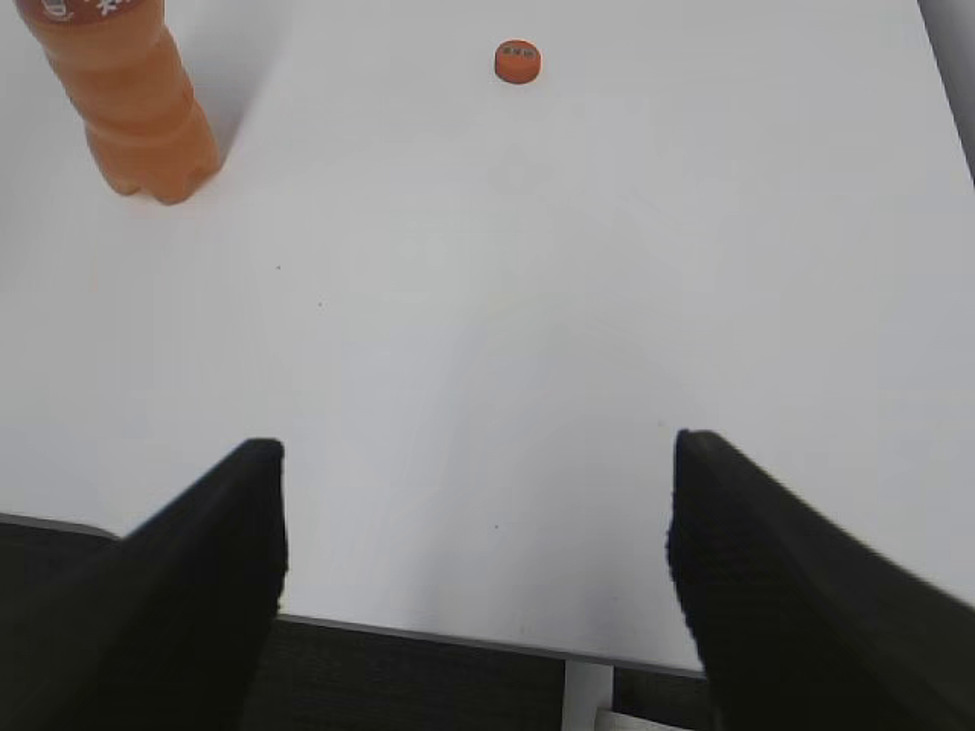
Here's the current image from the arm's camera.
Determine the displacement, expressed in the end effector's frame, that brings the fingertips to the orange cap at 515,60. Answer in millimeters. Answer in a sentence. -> You'd move 28 millimeters right, 37 millimeters up and 407 millimeters forward.
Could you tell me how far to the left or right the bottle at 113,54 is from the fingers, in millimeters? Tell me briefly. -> Roughly 160 millimeters left.
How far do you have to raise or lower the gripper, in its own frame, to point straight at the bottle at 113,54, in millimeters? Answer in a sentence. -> The up/down offset of the bottle at 113,54 from the tool axis, in the tool frame, is 50 millimeters up.
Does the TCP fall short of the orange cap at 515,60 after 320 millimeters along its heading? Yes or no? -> Yes
